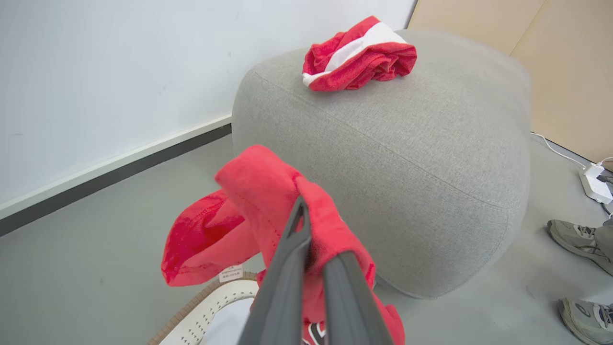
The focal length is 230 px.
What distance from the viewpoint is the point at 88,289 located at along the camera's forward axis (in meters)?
0.418

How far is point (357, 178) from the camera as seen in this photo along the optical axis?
0.369 metres

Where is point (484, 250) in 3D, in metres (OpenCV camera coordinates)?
(0.250, 0.096, 0.321)

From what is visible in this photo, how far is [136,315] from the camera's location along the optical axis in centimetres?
40.8

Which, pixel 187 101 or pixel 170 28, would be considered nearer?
pixel 170 28

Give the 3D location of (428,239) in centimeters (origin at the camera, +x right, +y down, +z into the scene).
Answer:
(17.9, 8.3, 34.0)

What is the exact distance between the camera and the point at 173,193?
607 millimetres

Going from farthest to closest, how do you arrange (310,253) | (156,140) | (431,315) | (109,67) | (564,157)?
1. (564,157)
2. (156,140)
3. (431,315)
4. (109,67)
5. (310,253)

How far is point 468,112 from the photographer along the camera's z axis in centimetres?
39.4

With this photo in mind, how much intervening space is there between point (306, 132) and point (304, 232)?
1.077ft

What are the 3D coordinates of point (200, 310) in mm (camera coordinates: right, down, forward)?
(-155, 184, 330)

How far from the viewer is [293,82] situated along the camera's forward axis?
41.7cm

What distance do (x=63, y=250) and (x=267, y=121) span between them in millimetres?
503

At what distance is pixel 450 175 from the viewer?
32.0 cm

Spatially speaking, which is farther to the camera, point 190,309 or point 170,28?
point 170,28

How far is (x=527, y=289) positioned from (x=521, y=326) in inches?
4.88

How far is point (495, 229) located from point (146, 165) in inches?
31.08

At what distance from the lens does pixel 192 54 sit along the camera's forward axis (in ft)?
1.885

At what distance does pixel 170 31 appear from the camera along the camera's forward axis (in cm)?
50.6

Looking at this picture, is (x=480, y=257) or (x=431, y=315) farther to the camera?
(x=431, y=315)

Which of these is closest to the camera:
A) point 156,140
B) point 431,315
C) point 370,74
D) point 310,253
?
point 310,253

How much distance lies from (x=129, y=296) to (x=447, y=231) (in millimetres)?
566

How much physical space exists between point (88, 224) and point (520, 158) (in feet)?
2.812
